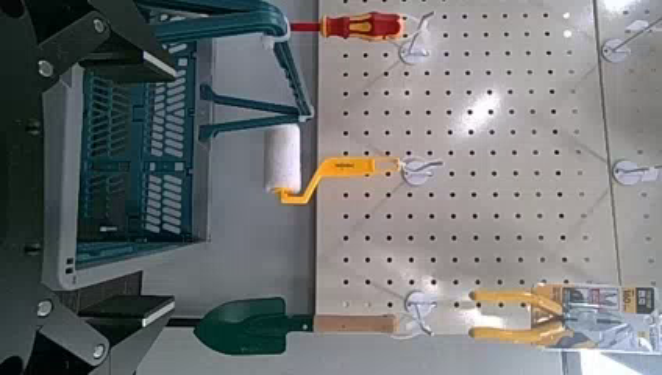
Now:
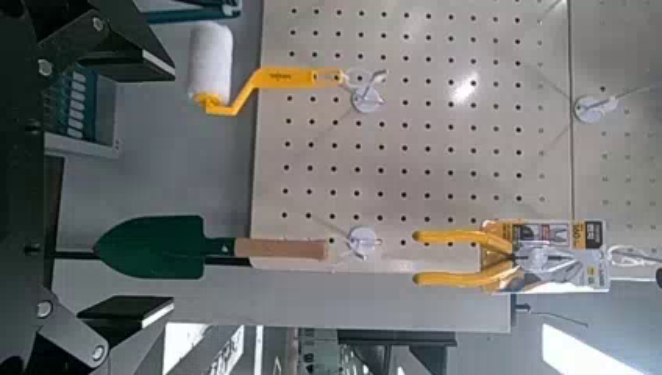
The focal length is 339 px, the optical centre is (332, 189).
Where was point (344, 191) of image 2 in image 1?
[399, 258]
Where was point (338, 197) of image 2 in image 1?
[394, 264]
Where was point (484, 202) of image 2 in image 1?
[531, 264]
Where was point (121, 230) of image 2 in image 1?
[216, 314]
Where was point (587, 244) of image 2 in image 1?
[638, 309]
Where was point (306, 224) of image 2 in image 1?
[366, 290]
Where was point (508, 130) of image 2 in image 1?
[550, 195]
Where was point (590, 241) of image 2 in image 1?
[641, 306]
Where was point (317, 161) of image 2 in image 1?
[374, 231]
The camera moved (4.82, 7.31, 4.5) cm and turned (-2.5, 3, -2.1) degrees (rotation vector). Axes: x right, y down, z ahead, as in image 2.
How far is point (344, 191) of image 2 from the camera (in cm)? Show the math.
Same point in image 1: (399, 258)
Lens distortion: small
Without the rotation = (399, 258) rotated by (2.5, -3, 2.1) degrees = (378, 244)
Parallax in y = 244 - 191 = 53 px
Pixels from centre = 244 - 189 = 55 px
Depth = (focal length × move down - pixels from centre × move ahead) / parallax = (339 × 7.31 - 55 × 4.5) / 53 = (2478.09 - 247.5) / 53 = 2230.59 / 53 = 42.1 cm
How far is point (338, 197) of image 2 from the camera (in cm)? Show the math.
Same point in image 1: (394, 264)
Lens distortion: small
Without the rotation = (394, 264) rotated by (2.5, -3, 2.1) degrees = (373, 250)
Parallax in y = 250 - 197 = 53 px
Pixels from centre = 250 - 189 = 61 px
Depth = (focal length × move down - pixels from centre × move ahead) / parallax = (339 × 7.31 - 61 × 4.5) / 53 = (2478.09 - 274.5) / 53 = 2203.59 / 53 = 41.6 cm
